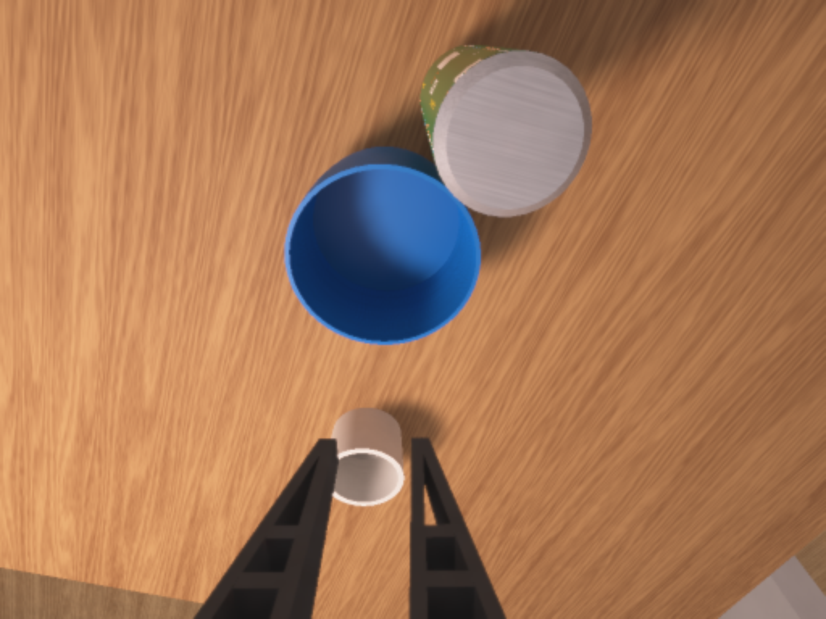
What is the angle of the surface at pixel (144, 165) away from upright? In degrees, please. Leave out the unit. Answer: 90
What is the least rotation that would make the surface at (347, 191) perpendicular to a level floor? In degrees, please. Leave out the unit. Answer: 90
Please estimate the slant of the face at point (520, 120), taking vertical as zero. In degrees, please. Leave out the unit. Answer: 90
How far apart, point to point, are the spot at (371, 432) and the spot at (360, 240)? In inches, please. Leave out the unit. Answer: 5.7
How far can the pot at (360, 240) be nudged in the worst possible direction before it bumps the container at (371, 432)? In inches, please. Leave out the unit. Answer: 4.0
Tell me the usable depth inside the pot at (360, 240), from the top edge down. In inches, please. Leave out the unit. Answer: 2.3
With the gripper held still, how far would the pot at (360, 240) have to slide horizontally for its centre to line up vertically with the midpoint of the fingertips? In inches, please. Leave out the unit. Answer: 0.9
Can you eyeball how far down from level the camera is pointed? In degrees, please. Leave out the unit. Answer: 61
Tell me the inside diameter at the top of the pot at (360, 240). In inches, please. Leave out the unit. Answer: 3.9
